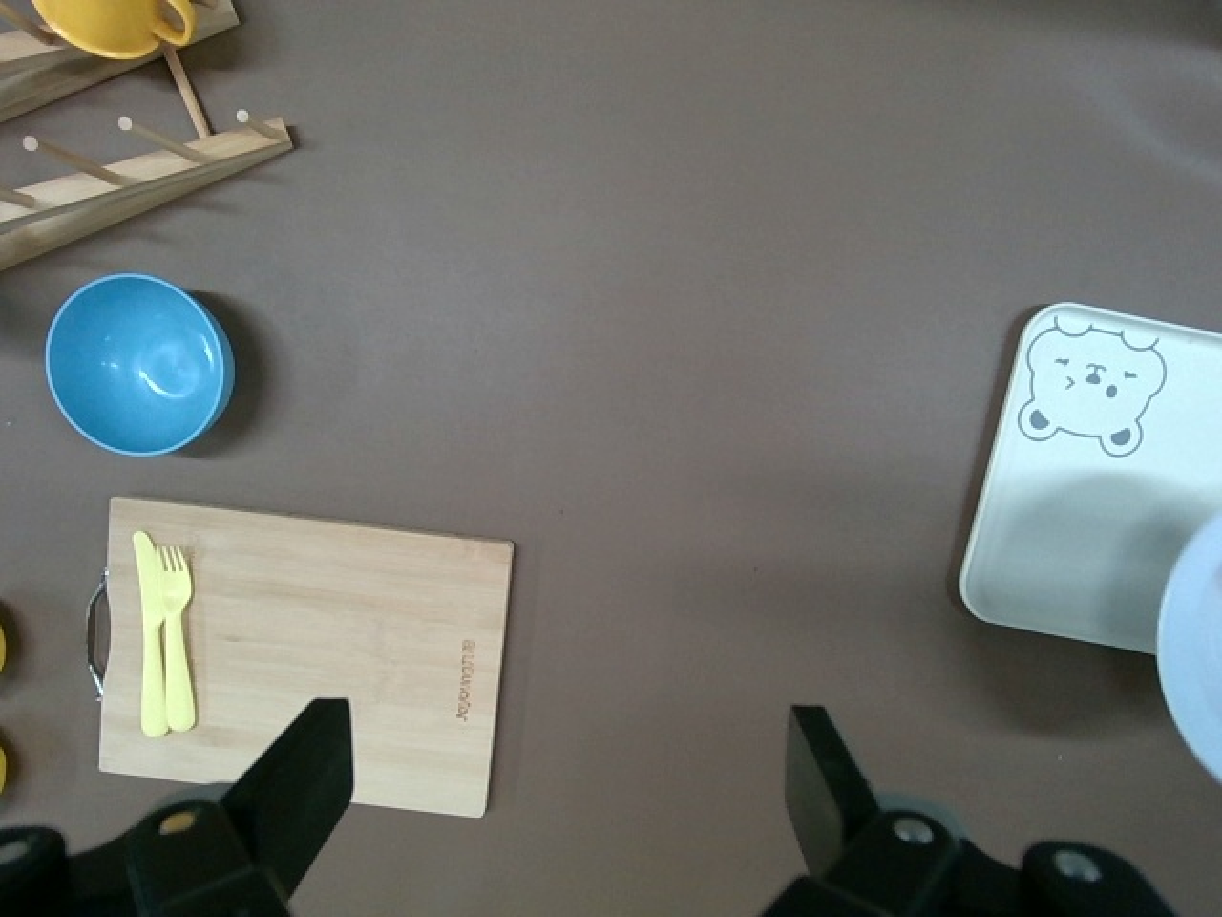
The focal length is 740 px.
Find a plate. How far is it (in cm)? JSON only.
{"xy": [1104, 469], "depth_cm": 60.3}
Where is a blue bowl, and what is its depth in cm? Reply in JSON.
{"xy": [138, 354], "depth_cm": 58.1}
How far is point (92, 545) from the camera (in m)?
0.614
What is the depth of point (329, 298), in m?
0.595
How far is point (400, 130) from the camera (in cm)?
58.1
